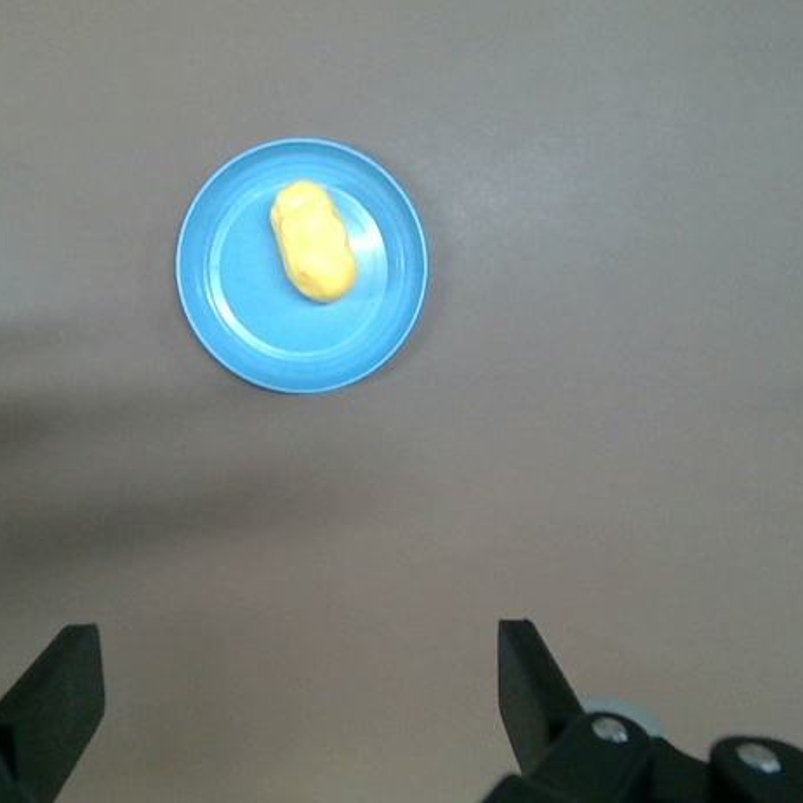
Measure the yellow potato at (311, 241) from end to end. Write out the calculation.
Physical size: about 9.3 cm
Endpoints: (292, 182), (331, 299)
Apparent size = sqrt((331 - 292)^2 + (299 - 182)^2) = 123 px
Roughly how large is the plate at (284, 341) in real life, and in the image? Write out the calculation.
Physical size: about 19.9 cm
Endpoints: (302, 139), (302, 391)
Apparent size = 391 - 139 = 252 px
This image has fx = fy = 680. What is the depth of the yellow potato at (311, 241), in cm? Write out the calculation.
Depth = focal length * physical size / apparent size = 680 * 9.3 / 123 = 51.4 cm
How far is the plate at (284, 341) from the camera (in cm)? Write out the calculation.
Depth = focal length * physical size / apparent size = 680 * 19.9 / 252 = 53.7 cm
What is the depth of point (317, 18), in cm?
52.2
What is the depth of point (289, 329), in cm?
55.1
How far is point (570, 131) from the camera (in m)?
0.533
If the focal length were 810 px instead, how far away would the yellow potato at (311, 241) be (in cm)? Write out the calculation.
Depth = focal length * physical size / apparent size = 810 * 9.3 / 123 = 61.2 cm
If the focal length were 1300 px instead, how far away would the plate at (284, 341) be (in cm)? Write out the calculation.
Depth = focal length * physical size / apparent size = 1300 * 19.9 / 252 = 102.7 cm
